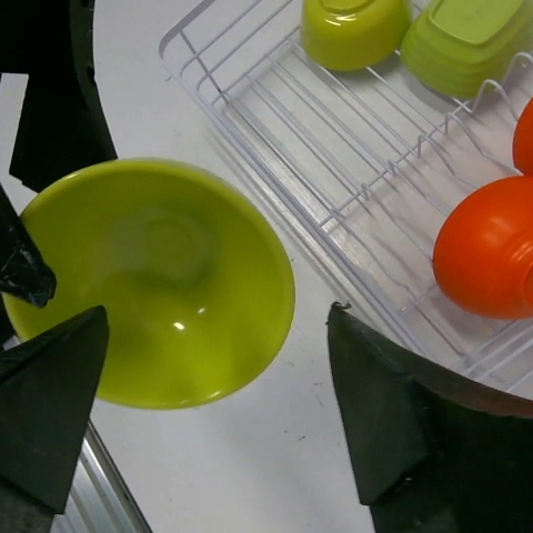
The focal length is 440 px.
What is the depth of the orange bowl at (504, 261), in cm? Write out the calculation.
Real size ≈ 9.9 cm
Edge pixels: (505, 179), (505, 318)
Size in the image = 318 − 179 = 139 px
Distance from the camera = focal length × real size ÷ size in the image = 440 × 9.9 ÷ 139 = 31.3 cm
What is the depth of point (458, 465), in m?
0.064
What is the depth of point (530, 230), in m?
0.283
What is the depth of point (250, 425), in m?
0.427
